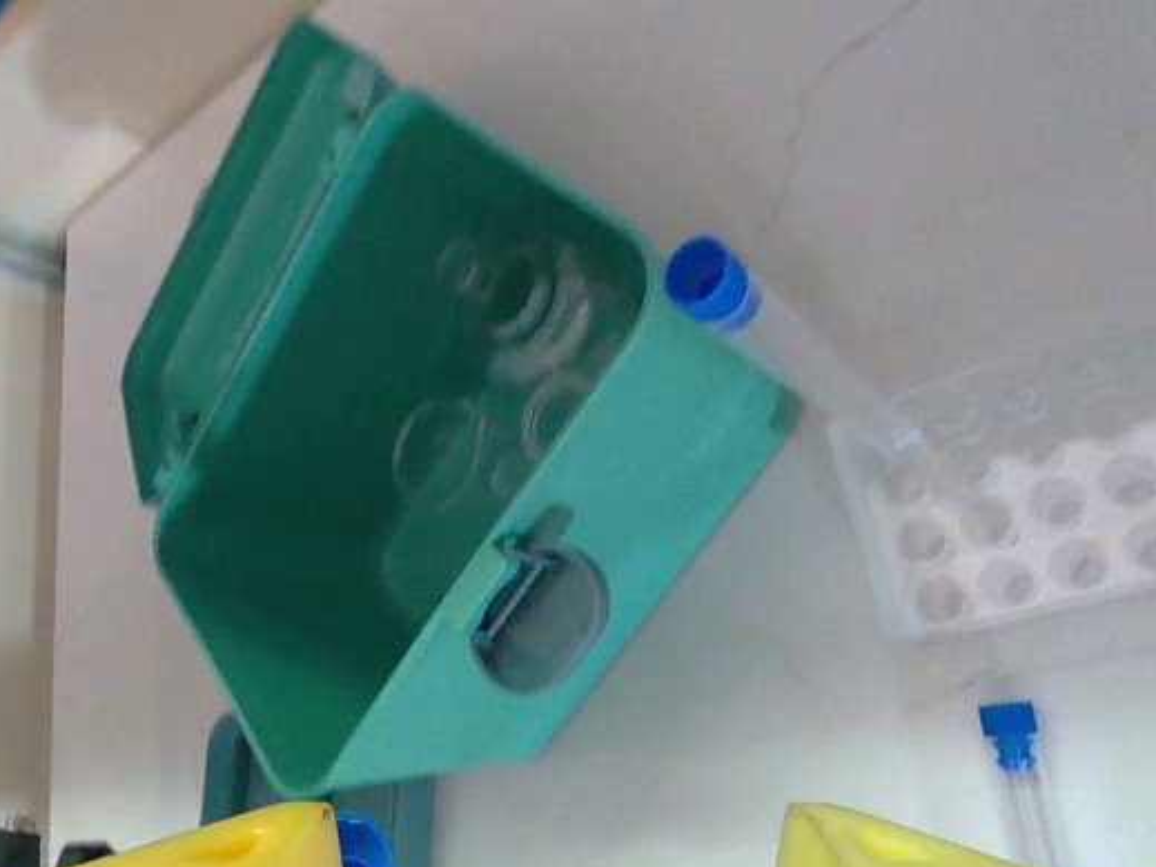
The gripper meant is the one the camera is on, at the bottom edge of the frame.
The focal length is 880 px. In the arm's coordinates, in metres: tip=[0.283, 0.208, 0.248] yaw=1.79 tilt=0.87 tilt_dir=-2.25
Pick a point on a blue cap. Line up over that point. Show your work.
Blue cap: pixel (1010, 723)
Going straight down, the gripper lands at: (990, 747)
Offset right in the image ≈ 0.006 m
Offset up in the image ≈ 0.008 m
Image right, in the arm's axes = (cos(yaw), sin(yaw)) = (cos(1.79), sin(1.79)) = (-0.217, 0.976)
Image up, in the arm's axes = (-sin(yaw), cos(yaw)) = (-0.976, -0.217)
Move = offset right × image right + offset up × image up = 0.006 × (-0.217, 0.976) + 0.008 × (-0.976, -0.217) = (-0.009, 0.004) m
New position = tip + move = (0.283, 0.208) + (-0.009, 0.004) = (0.274, 0.212) m
Length of the move = √((-0.009)² + 0.004²) = 0.010 m
Lined up already (within 0.02 m)? 0.010 < 0.02, so yes
